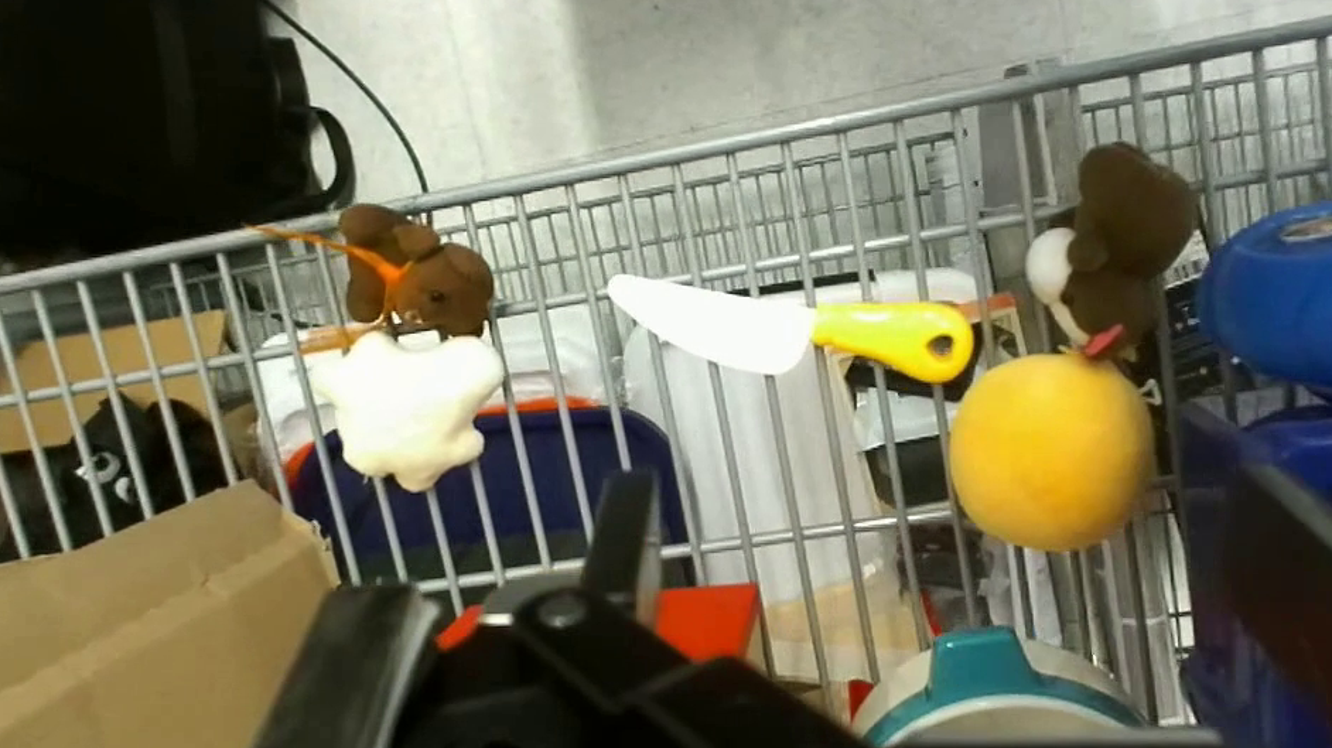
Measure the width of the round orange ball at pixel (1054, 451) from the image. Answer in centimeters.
6.3

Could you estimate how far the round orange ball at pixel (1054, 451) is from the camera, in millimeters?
320

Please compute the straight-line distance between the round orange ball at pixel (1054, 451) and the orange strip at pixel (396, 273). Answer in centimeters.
22.9

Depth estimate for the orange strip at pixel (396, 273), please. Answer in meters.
0.361

